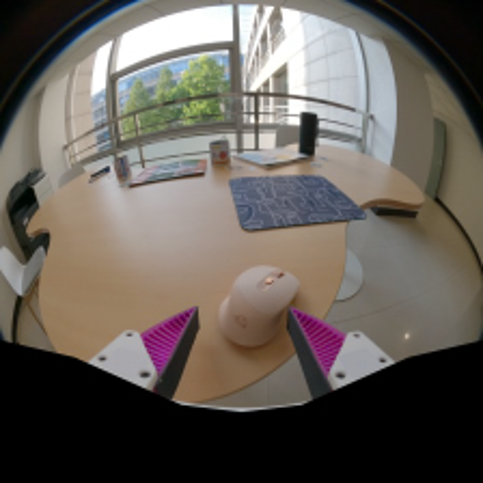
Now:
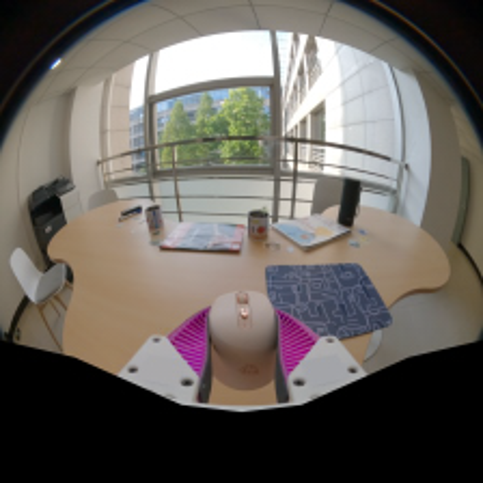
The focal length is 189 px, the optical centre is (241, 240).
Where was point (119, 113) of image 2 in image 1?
[82, 99]
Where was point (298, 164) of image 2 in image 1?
[260, 116]
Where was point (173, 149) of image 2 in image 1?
[135, 118]
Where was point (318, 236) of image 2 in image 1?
[278, 158]
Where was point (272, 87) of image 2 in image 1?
[232, 50]
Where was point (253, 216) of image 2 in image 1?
[214, 144]
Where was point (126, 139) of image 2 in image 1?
[89, 122]
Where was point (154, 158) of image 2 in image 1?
[117, 129]
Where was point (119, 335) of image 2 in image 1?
[89, 256]
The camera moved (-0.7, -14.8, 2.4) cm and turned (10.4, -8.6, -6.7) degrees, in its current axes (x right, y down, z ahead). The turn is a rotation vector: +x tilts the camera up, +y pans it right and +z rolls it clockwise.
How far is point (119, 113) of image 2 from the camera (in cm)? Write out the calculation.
Same point in image 1: (82, 99)
Lens distortion: too large to triangulate
Depth by eye ≈ 198.1 cm
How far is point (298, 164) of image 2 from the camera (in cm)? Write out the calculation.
Same point in image 1: (260, 116)
Lens distortion: too large to triangulate
Depth by eye ≈ 176.2 cm
